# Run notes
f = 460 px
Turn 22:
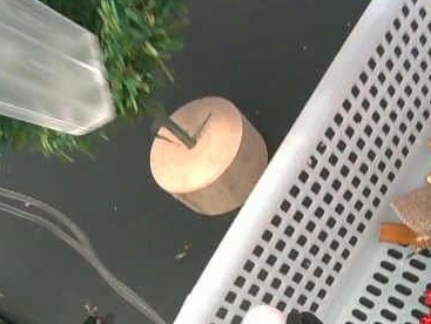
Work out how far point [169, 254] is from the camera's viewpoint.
Roughly 0.419 metres
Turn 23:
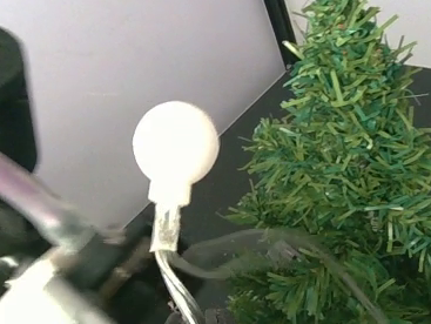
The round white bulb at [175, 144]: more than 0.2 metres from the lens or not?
No
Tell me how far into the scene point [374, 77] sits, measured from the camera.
Roughly 0.192 metres
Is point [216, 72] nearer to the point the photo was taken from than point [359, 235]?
No
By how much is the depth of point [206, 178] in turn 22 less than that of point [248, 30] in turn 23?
0.597 metres
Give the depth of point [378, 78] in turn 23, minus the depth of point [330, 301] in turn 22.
-0.121 metres
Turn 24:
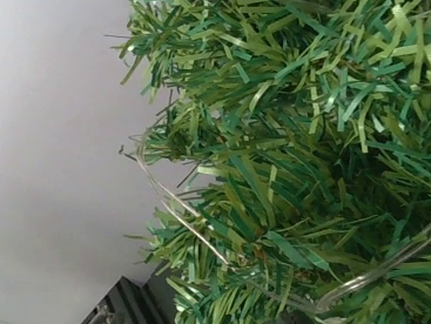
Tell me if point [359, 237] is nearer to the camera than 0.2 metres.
Yes
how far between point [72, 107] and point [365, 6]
Roughly 0.626 metres
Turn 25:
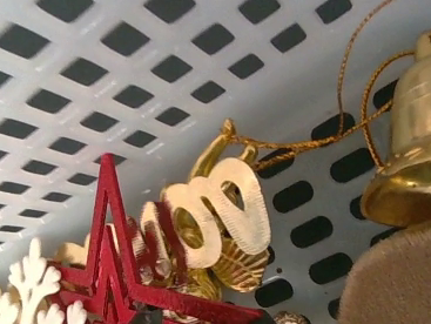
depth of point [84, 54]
Roughly 0.082 metres
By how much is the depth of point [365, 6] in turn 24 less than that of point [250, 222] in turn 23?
0.184 metres
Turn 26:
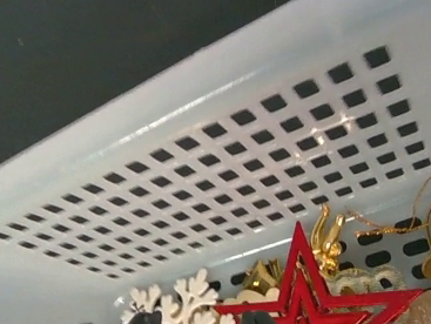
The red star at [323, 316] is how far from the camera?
Roughly 0.182 metres
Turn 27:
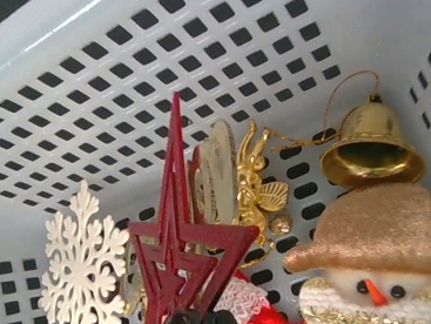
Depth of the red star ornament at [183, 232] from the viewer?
Roughly 0.113 metres
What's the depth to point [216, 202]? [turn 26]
Roughly 0.190 metres
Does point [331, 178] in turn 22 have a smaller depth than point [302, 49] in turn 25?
No
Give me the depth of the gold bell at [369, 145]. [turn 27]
Roughly 0.176 metres
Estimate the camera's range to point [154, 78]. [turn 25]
Roughly 0.094 metres
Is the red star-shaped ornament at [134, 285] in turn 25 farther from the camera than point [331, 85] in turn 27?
No
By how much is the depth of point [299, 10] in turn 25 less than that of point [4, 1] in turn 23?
0.552 metres
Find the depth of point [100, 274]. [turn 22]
Roughly 0.441 metres
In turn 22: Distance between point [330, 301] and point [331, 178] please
Roughly 0.086 metres
